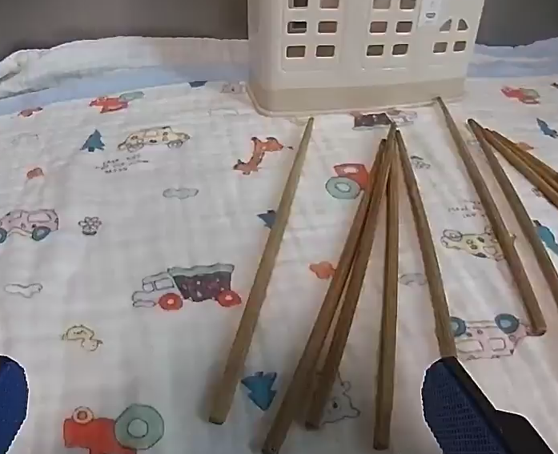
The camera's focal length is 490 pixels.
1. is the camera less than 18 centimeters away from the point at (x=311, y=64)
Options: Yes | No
No
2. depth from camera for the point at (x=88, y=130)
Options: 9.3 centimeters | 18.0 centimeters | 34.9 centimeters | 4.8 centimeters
34.9 centimeters
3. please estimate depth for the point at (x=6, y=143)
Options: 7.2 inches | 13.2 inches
13.2 inches
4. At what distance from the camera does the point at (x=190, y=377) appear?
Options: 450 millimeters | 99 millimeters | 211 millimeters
211 millimeters
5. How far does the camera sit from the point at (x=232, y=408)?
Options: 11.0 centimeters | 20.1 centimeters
20.1 centimeters
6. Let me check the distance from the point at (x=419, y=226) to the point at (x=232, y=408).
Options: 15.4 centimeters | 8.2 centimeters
15.4 centimeters
